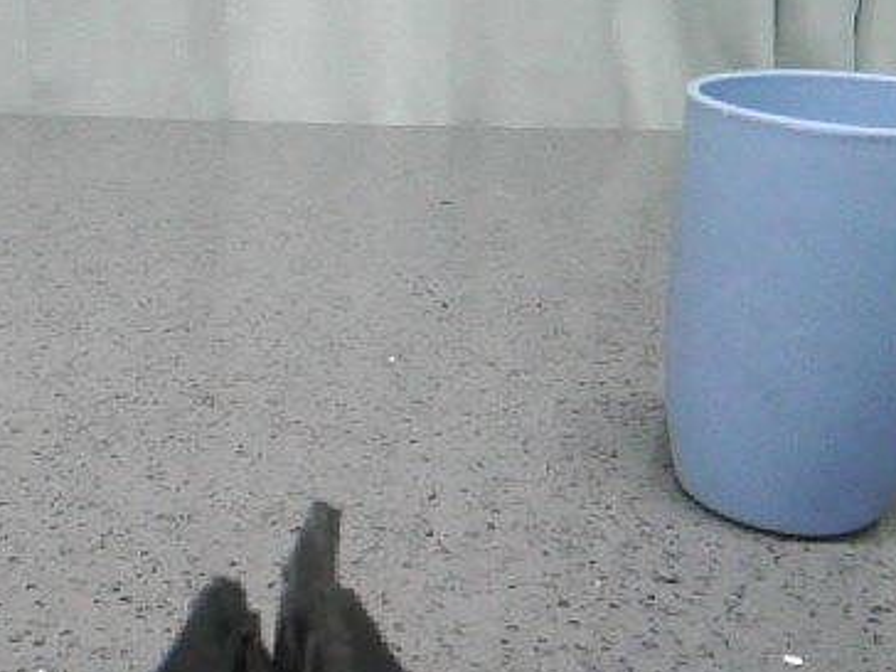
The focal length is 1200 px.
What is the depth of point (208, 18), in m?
0.744
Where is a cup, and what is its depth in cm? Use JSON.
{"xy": [830, 294], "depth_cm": 27.2}
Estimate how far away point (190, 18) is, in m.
0.742
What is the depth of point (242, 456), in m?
0.343
